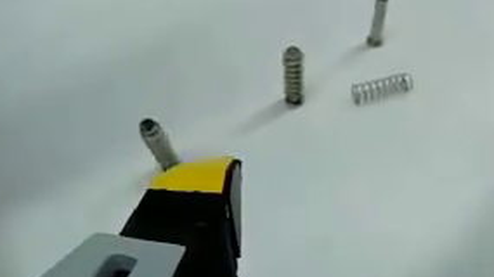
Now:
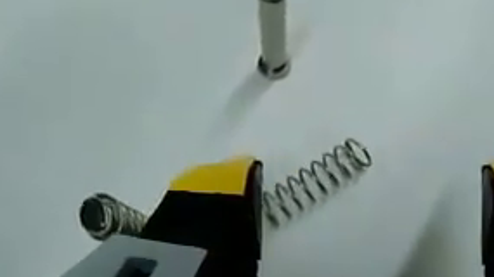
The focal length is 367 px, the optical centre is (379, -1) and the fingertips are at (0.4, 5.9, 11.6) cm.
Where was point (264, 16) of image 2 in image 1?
[378, 10]
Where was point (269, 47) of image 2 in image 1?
[375, 29]
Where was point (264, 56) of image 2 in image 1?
[370, 34]
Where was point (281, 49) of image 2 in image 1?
[380, 32]
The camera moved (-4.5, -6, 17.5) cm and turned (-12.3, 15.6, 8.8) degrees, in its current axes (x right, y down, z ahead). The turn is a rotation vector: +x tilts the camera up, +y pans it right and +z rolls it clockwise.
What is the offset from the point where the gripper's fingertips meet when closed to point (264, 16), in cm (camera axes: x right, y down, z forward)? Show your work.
In image 1: (378, 10)
Lens distortion: small
Corrected for the turn = (378, 10) rotated by (12.3, -15.6, -8.8) degrees = (270, -63)
Shift in y = -63 - 16 = -79 px
Pixels from centre = -63 - (-1) = -62 px
Depth = (focal length * move down - pixels from centre * move ahead) / shift = (367 * (-6) - (-62) * 17.5) / (-79) = (-2202 - (-1085)) / (-79) = -1117 / (-79) = 14.1 cm
Right of the camera ≈ -4.6 cm
Down from the camera ≈ 0.7 cm
Offset = (right, down, depth) - fingertips = (-4.6, 0.7, 14.1) - (0.4, 5.9, 11.6) = (-5.0, -5.2, 2.5) cm
Between the fingers? no
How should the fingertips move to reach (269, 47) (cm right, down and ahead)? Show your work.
In image 1: (375, 29)
Lens distortion: small
Corrected for the turn = (375, 29) rotated by (12.3, -15.6, -8.8) degrees = (271, -42)
Shift in y = -42 - 47 = -89 px
Pixels from centre = -42 - (-1) = -41 px
Depth = (focal length * move down - pixels from centre * move ahead) / shift = (367 * (-6) - (-41) * 17.5) / (-89) = (-2202 - (-717.5)) / (-89) = -1484.5 / (-89) = 16.7 cm
Right of the camera ≈ -5.2 cm
Down from the camera ≈ 2.3 cm
Offset = (right, down, depth) - fingertips = (-5.2, 2.3, 16.7) - (0.4, 5.9, 11.6) = (-5.6, -3.6, 5.1) cm
Between the fingers? no
